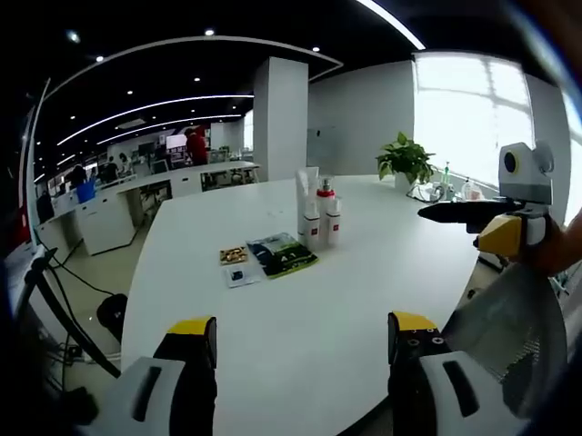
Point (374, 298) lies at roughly two hundred ninety-nine millimetres from the camera.
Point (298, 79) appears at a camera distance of two thousand three hundred twelve millimetres.
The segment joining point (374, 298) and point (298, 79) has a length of three thousand one hundred eighty-three millimetres.
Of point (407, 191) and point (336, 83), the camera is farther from point (336, 83).
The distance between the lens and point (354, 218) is six hundred thirty-three millimetres.
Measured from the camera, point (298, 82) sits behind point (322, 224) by one thousand eight hundred eighty-eight millimetres.
